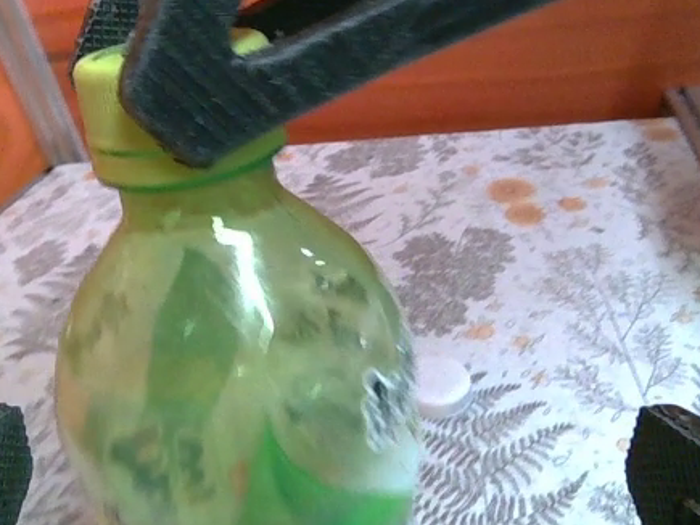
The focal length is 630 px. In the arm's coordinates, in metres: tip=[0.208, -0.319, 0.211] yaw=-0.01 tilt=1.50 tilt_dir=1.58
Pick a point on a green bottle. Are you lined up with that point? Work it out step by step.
Green bottle: pixel (235, 384)
Spot straight below the gripper: (327, 437)
Gap right in the picture ≈ -0.011 m
Gap up in the picture ≈ 0.001 m
Picture right, in the arm's axes = (cos(yaw), sin(yaw)) = (cos(-0.01), sin(-0.01)) = (1.000, -0.010)
Picture up, in the arm's axes = (-sin(yaw), cos(yaw)) = (0.010, 1.000)
Move = gap right × picture right + gap up × picture up = -0.011 × (1.000, -0.010) + 0.001 × (0.010, 1.000) = (-0.011, 0.001) m
Target = tip + move = (0.208, -0.319) + (-0.011, 0.001) = (0.197, -0.318) m
Length of the move = √((-0.011)² + 0.001²) = 0.011 m
Lined up (within 0.02 m)? 0.011 < 0.02, so yes
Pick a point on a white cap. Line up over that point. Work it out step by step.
White cap: pixel (444, 390)
Spot straight below the gripper: (327, 437)
Gap right in the picture ≈ 0.027 m
Gap up in the picture ≈ 0.190 m
Picture right, in the arm's axes = (cos(yaw), sin(yaw)) = (cos(-0.01), sin(-0.01)) = (1.000, -0.010)
Picture up, in the arm's axes = (-sin(yaw), cos(yaw)) = (0.010, 1.000)
Move = gap right × picture right + gap up × picture up = 0.027 × (1.000, -0.010) + 0.190 × (0.010, 1.000) = (0.029, 0.190) m
Target = tip + move = (0.208, -0.319) + (0.029, 0.190) = (0.237, -0.129) m
Length of the move = √(0.029² + 0.190²) = 0.192 m
Already lined up (within 0.02 m)? 0.192 ≥ 0.02, so no
